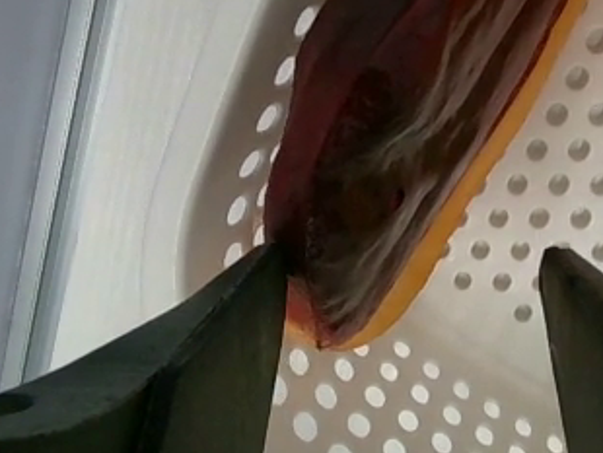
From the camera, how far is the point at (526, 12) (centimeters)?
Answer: Roughly 15.9 cm.
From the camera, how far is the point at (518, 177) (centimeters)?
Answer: Roughly 21.8 cm.
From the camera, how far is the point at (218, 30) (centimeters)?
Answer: Roughly 14.5 cm.
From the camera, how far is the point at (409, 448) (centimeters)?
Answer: Roughly 20.4 cm.
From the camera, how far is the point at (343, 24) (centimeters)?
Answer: Roughly 14.4 cm.
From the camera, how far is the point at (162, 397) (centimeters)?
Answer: Roughly 8.5 cm.
